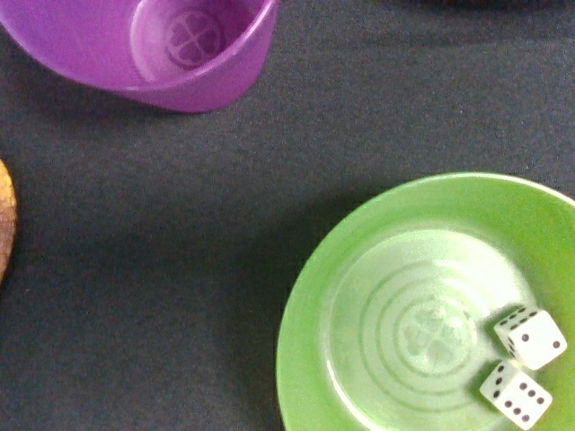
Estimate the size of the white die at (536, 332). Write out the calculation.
Physical size ≈ 1.9 cm
Edges: (509, 351), (553, 322)
Size in the image = √((553 - 509)² + (351 - 322)²) = 53 px
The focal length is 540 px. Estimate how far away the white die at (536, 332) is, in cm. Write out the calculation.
Distance = focal length · physical size / size in the image = 540 · 1.9 / 53 = 19.4 cm
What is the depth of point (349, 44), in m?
0.213
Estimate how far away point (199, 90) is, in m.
0.151
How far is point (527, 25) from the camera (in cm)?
21.3
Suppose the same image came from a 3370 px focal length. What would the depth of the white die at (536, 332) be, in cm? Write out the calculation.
Distance = focal length · physical size / size in the image = 3370 · 1.9 / 53 = 120.8 cm
